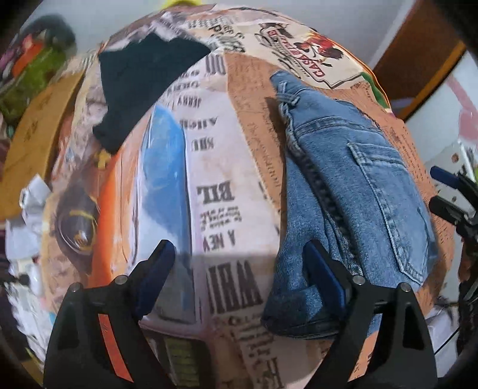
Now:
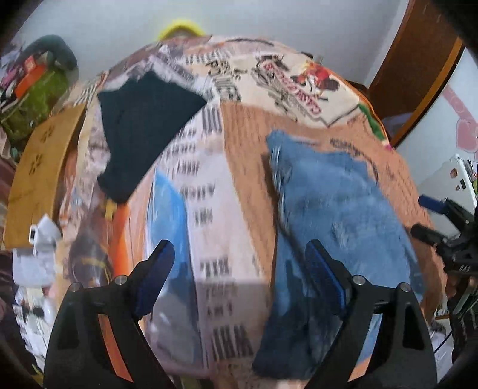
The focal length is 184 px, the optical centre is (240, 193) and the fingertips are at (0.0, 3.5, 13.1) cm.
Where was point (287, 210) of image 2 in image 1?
[297, 133]
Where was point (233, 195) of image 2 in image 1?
[236, 126]
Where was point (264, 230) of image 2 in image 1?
[270, 160]
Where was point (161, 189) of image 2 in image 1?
[159, 119]
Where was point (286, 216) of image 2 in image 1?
[296, 137]
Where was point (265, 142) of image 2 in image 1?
[270, 85]
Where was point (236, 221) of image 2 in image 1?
[239, 149]
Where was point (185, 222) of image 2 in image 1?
[183, 149]
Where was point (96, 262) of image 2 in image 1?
[84, 214]
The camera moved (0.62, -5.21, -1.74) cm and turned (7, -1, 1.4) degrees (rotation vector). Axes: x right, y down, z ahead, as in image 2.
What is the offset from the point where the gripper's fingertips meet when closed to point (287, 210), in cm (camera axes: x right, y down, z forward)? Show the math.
Match in image 1: (297, 133)
Lens distortion: too large to triangulate
Estimated depth ≈ 17.4 cm
Right of the camera ≈ 4.6 cm
Down from the camera ≈ 1.7 cm
From the fingertips = (right, down, depth) - fingertips = (4.6, 1.7, 17.4) - (0.0, 3.5, 13.1) = (4.6, -1.8, 4.3) cm
Between the fingers? no
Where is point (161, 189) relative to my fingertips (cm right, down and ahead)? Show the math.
Match in image 1: (159, 119)
Lens distortion: too large to triangulate
Estimated depth ≈ 21.1 cm
Right of the camera ≈ -9.8 cm
Down from the camera ≈ -0.4 cm
From the fingertips = (right, down, depth) - fingertips = (-9.8, -0.4, 21.1) - (0.0, 3.5, 13.1) = (-9.8, -3.9, 8.0) cm
Between the fingers? no
